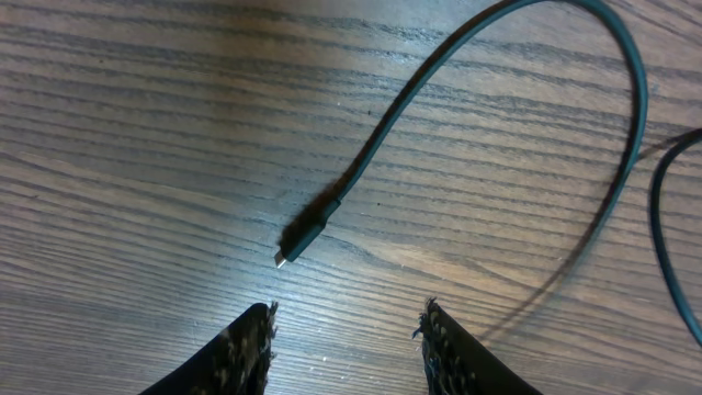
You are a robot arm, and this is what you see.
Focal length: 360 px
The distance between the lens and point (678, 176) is 6.7 inches.
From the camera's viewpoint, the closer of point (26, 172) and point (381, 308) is point (26, 172).
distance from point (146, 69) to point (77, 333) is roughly 5.6 inches
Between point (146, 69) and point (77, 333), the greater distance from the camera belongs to point (77, 333).
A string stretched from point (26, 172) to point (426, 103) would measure 6.5 inches.
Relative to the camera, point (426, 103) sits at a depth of 5.7 inches.
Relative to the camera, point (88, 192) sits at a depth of 5.9 inches.
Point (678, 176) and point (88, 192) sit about 10.7 inches from each other.
